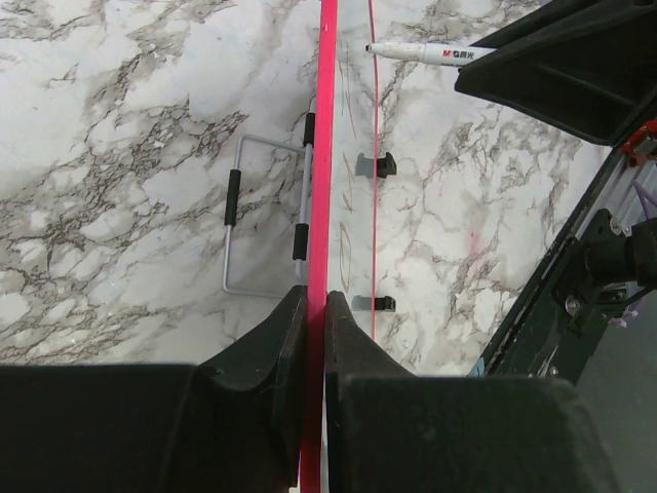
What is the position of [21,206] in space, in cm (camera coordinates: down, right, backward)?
(-3.4, -23.7, -30.4)

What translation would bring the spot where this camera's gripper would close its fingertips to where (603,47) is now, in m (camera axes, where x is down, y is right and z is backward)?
(-0.107, 0.124, -0.022)

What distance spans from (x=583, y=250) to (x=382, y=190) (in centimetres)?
34.8

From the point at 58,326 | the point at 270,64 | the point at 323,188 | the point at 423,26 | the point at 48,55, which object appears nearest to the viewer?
the point at 323,188

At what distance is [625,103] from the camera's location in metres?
0.182

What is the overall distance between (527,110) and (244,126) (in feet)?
0.886

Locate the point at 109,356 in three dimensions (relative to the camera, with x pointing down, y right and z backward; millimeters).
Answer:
(83, -175, -314)

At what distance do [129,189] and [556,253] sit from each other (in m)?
0.550

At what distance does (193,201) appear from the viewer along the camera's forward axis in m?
0.361

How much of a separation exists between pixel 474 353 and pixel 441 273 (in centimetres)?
10.4

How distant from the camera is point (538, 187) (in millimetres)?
577

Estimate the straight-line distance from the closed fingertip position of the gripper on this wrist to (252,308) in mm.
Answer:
232

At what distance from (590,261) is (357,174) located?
383 millimetres

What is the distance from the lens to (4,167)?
0.303m

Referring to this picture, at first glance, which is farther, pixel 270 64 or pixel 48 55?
pixel 270 64

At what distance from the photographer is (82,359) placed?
0.306 m

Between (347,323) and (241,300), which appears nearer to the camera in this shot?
(347,323)

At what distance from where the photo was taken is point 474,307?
48.8cm

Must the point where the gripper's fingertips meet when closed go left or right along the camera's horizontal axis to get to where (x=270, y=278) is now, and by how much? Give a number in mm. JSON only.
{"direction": "left", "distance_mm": 51}

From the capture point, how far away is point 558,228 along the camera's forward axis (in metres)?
0.583

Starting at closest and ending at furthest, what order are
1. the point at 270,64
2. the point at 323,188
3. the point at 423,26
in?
the point at 323,188 → the point at 270,64 → the point at 423,26

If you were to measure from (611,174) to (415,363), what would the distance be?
50.8 cm

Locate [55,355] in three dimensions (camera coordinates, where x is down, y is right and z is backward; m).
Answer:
(0.078, -0.207, -0.298)

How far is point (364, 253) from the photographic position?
43.0cm

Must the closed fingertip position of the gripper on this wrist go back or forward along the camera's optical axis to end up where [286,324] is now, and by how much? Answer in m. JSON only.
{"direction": "back", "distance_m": 0.043}

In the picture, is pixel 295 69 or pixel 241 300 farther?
pixel 295 69

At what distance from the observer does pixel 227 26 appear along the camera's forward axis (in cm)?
40.2
